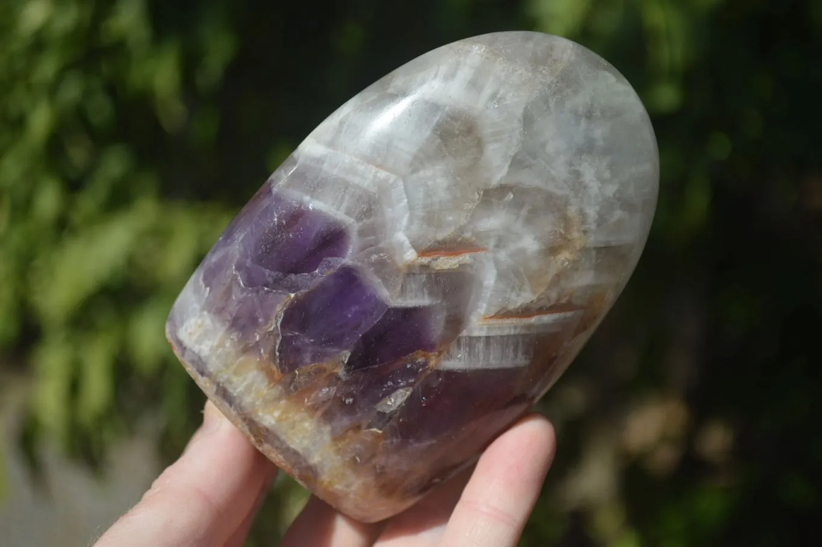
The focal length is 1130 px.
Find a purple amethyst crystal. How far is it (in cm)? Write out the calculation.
Pixel: (423, 265)
Edges: (252, 440), (614, 71)
Span in pixels = √((614 − 252)² + (440 − 71)²) = 517 px
True span ≈ 11.0 cm
Depth = focal length × true span ÷ span in pixels = 1130 × 11.0 ÷ 517 = 24.0 cm
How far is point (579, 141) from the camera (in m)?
0.238
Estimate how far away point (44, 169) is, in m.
0.321
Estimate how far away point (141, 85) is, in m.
0.311
